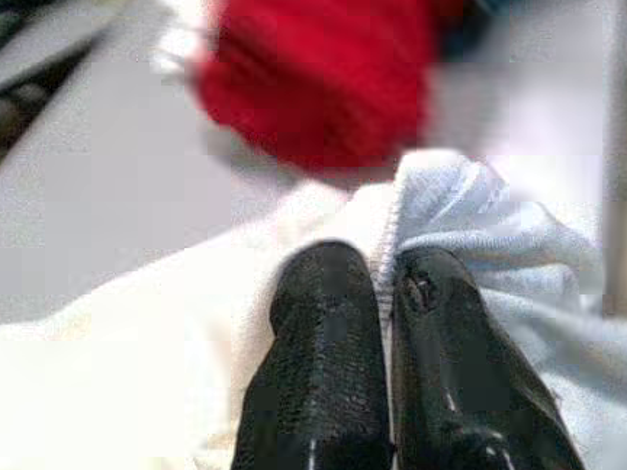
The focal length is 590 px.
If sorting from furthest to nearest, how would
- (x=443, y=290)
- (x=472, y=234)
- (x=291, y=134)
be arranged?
1. (x=291, y=134)
2. (x=472, y=234)
3. (x=443, y=290)

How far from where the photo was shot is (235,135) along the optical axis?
0.45 metres

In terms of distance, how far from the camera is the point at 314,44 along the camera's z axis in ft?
0.94

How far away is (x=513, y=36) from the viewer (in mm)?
330

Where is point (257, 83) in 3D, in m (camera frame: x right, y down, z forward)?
(-0.034, -0.093, 0.358)

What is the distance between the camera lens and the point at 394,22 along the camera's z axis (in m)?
0.28

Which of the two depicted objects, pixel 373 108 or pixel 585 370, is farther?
pixel 373 108

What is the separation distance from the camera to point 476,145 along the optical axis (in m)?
0.30

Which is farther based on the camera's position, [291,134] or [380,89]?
[291,134]

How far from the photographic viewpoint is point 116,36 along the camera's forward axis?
80.3 centimetres

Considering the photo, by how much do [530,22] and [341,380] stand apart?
12.73 inches

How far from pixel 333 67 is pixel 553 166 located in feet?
0.37

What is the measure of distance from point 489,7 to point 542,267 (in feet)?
0.80

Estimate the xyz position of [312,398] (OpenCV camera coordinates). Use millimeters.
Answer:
(0, 17, 61)

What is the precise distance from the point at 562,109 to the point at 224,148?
0.25 meters

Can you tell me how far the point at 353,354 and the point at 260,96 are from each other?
0.32 m

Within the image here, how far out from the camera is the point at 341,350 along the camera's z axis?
0.07 m

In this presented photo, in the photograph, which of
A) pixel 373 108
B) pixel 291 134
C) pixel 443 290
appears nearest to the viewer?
pixel 443 290

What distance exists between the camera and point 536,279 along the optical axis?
0.375 feet

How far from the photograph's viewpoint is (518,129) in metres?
0.29

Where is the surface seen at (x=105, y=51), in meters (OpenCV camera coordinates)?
(-0.284, -0.250, 0.795)

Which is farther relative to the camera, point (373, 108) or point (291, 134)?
point (291, 134)
